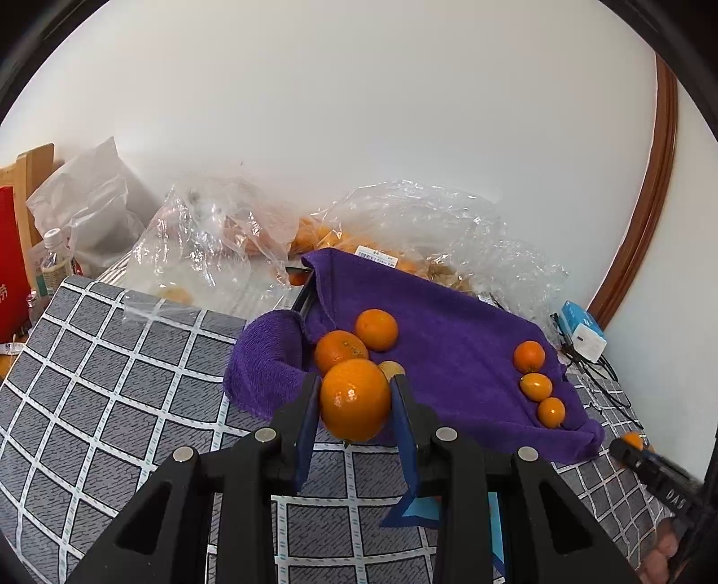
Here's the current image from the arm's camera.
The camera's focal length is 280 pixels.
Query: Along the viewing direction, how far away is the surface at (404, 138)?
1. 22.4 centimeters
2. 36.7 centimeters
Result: 2.
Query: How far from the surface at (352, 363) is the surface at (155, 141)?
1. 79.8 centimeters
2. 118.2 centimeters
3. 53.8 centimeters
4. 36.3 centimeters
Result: 3.
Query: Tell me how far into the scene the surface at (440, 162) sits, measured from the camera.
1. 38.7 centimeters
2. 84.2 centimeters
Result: 1.
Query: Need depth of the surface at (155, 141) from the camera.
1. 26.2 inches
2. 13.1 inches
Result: 2.
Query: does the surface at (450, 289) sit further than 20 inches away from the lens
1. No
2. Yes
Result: 1.
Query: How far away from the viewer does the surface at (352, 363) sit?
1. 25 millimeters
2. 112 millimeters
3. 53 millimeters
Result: 2.
